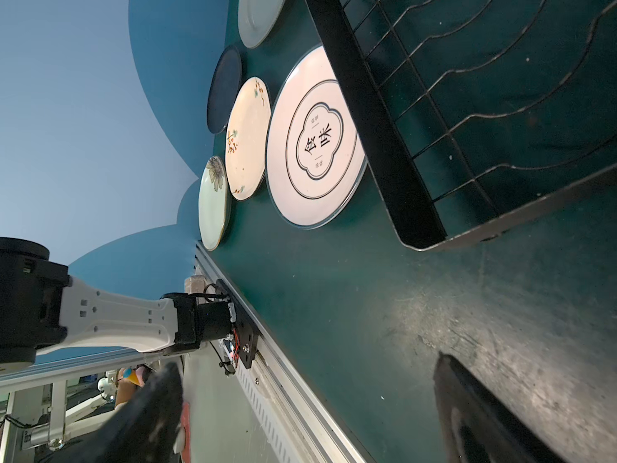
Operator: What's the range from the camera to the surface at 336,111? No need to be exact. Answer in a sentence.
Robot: Relative to the camera, the surface at 336,111 sits at a depth of 313 millimeters.
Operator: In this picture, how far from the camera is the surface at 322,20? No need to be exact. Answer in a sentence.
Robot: The depth of the surface at 322,20 is 243 millimeters.
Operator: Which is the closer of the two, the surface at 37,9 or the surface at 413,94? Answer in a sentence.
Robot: Of the surface at 37,9 and the surface at 413,94, nearest the camera position is the surface at 413,94.
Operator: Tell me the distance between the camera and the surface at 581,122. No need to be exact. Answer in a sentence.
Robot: The distance between the lens and the surface at 581,122 is 156 millimeters.
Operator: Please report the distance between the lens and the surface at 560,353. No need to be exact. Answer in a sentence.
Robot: The surface at 560,353 has a depth from the camera of 167 millimeters.
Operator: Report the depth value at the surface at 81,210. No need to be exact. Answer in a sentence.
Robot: The distance between the lens and the surface at 81,210 is 620 millimeters.
